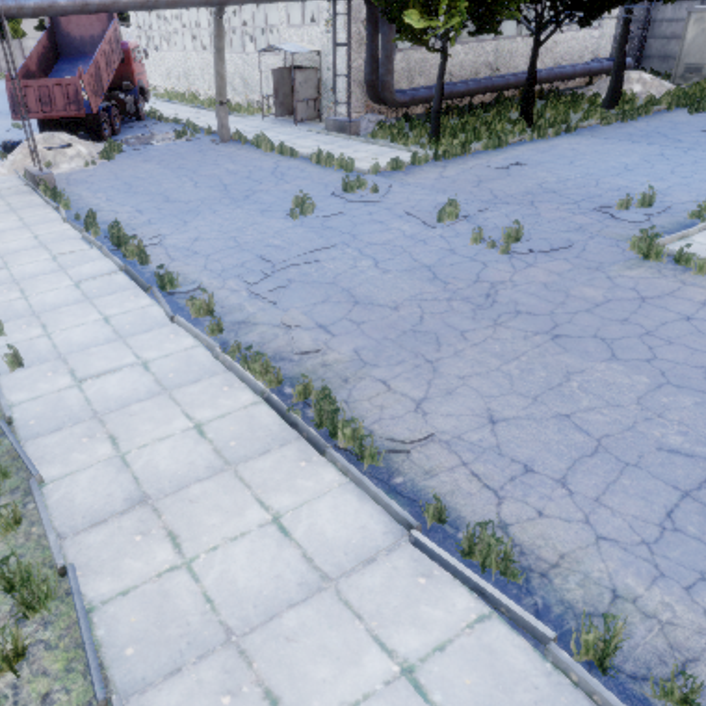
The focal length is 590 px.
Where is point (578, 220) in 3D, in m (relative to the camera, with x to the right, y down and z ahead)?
(5.08, -3.03, 14.51)

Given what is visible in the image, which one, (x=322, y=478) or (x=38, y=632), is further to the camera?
(x=322, y=478)

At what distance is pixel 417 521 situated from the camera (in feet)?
20.1

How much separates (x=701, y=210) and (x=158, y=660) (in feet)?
47.1

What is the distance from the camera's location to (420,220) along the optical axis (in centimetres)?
1447

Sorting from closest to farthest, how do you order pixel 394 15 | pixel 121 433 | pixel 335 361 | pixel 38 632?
1. pixel 38 632
2. pixel 121 433
3. pixel 335 361
4. pixel 394 15

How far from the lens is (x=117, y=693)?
4.26 m

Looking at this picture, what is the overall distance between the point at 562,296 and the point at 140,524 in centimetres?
807

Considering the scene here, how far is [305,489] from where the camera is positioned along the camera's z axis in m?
6.48

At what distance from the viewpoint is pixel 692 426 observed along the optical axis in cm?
759

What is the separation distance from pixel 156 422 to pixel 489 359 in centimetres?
481

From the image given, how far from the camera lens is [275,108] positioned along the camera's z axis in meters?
28.9

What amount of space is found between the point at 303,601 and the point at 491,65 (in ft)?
102

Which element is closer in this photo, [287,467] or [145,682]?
[145,682]

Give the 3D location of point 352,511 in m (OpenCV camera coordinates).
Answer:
(-0.04, 1.65, 6.14)

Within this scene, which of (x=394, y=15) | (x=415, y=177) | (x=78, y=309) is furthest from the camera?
(x=394, y=15)

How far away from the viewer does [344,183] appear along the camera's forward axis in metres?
17.0

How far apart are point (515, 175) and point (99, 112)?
17.5 metres

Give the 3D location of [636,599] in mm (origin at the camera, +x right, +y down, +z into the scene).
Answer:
(2398, 2129, 5393)

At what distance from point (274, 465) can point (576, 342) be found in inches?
203

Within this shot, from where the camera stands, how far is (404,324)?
32.7 feet

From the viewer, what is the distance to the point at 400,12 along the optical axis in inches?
813

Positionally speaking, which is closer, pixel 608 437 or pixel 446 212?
pixel 608 437
